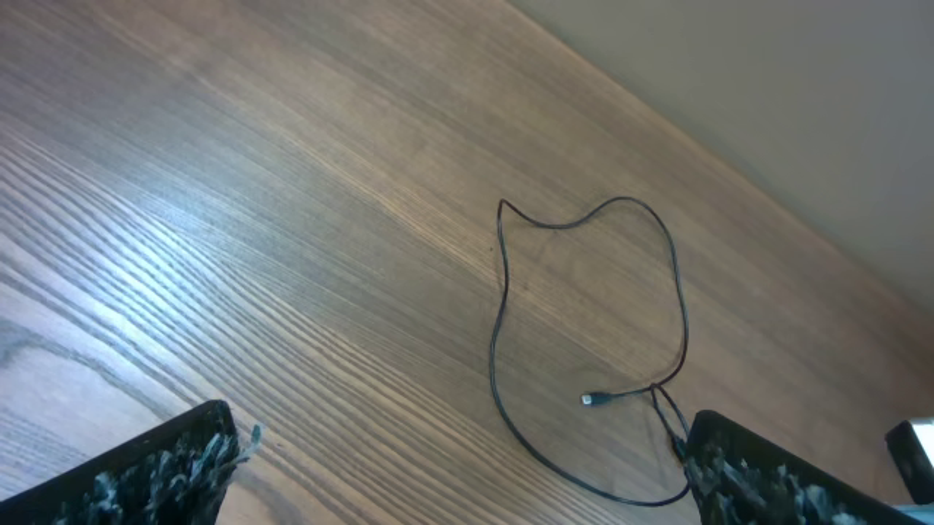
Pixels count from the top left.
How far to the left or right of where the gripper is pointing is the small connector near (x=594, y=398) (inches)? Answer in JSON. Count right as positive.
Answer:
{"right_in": 4.7}
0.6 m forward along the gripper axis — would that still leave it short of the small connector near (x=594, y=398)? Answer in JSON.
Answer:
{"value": false}
